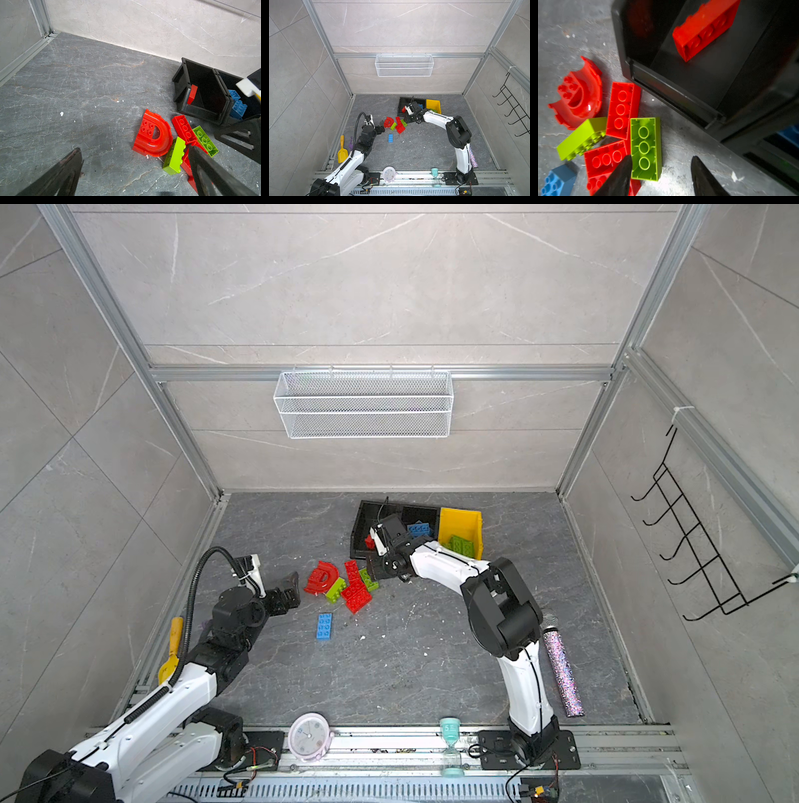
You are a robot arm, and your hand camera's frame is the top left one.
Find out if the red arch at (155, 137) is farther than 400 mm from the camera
no

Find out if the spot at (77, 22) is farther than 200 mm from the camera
yes

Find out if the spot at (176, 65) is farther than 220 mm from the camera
yes

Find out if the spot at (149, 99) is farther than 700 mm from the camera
no

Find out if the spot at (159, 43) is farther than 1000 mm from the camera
no

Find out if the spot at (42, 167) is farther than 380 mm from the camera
no

